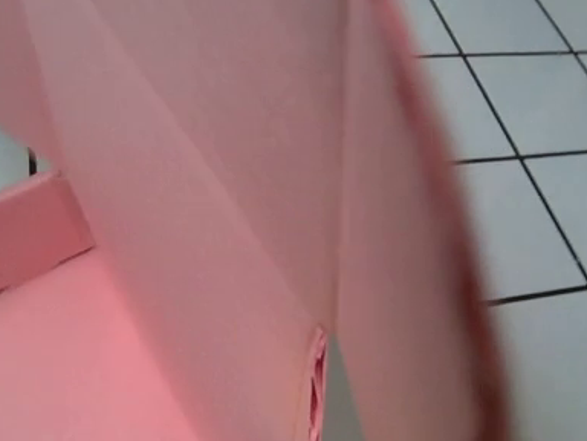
The 3D distance between the surface at (x=492, y=28) and the surface at (x=581, y=14) comes to 0.097 m.
The surface at (x=544, y=300) appears at a camera distance of 0.337 m.
The distance between the lens and the surface at (x=581, y=14) is 0.524 m.
The vector from the surface at (x=544, y=300) to the surface at (x=577, y=32) has a length of 0.273 m.
The surface at (x=543, y=169) lies at roughly 0.401 m from the camera.
Weighing the surface at (x=492, y=28) against the surface at (x=543, y=152) for camera distance, the nearer is the surface at (x=543, y=152).
